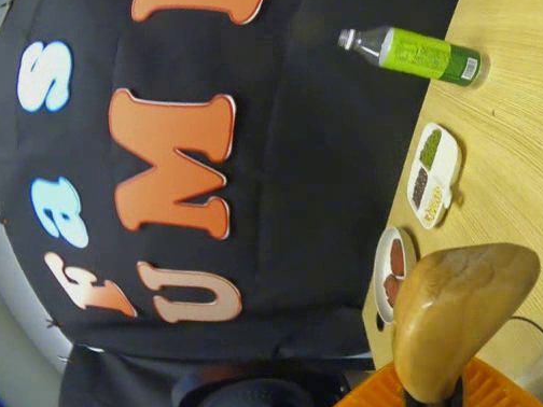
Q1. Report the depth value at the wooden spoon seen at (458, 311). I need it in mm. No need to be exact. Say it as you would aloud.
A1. Seventy-four millimetres

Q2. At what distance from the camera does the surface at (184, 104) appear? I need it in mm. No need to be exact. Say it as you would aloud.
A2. Six hundred ninety-nine millimetres

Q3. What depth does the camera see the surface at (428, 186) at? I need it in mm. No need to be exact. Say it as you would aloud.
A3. Five hundred twenty millimetres

